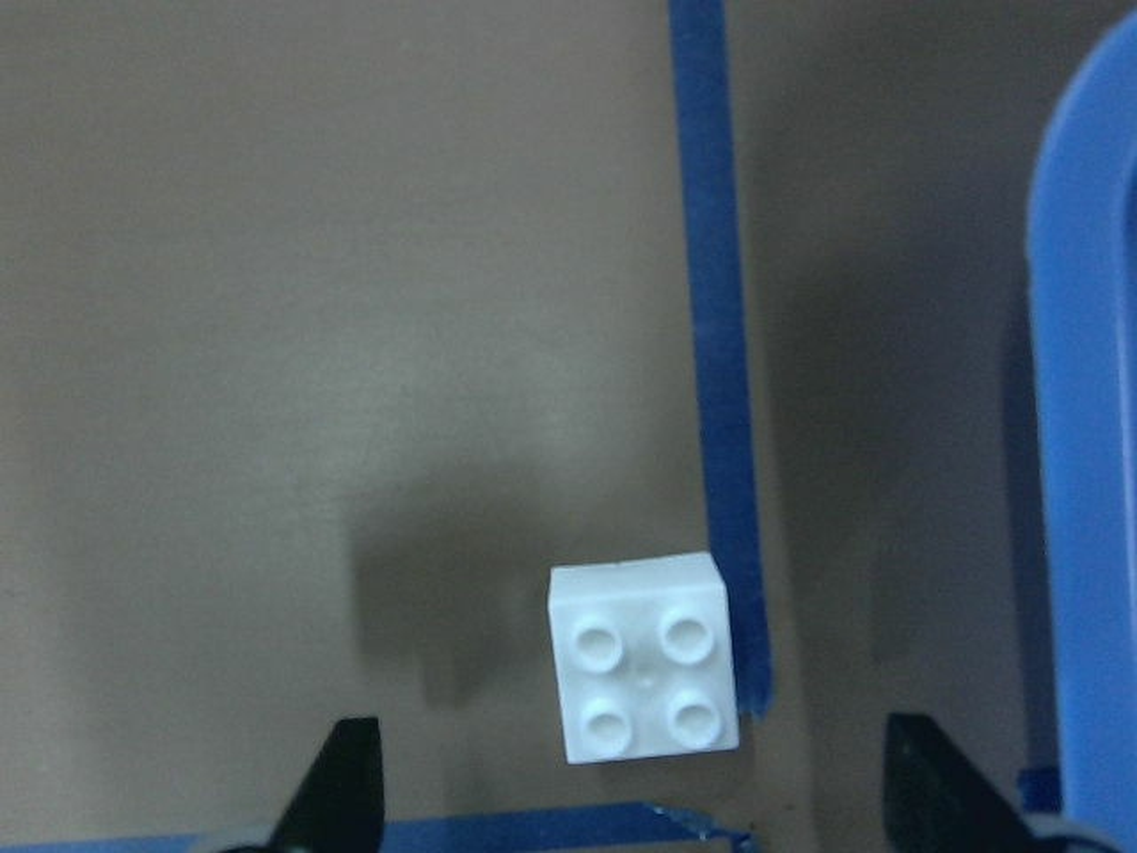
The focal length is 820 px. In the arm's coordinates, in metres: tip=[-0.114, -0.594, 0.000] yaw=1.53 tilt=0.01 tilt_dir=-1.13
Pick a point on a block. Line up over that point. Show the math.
Block: at (644, 658)
Going straight down, the gripper lands at: (637, 725)
Offset right in the image ≈ 0.001 m
Offset up in the image ≈ 0.017 m
Image right, in the arm's axes = (cos(yaw), sin(yaw)) = (cos(1.53), sin(1.53)) = (0.041, 0.999)
Image up, in the arm's axes = (-sin(yaw), cos(yaw)) = (-0.999, 0.041)
Move = offset right × image right + offset up × image up = 0.001 × (0.041, 0.999) + 0.017 × (-0.999, 0.041) = (-0.017, 0.002) m
Target = tip + move = (-0.114, -0.594) + (-0.017, 0.002) = (-0.131, -0.592) m
Length of the move = √((-0.017)² + 0.002²) = 0.017 m
Lined up already (within 0.02 m)? 0.017 < 0.02, so yes
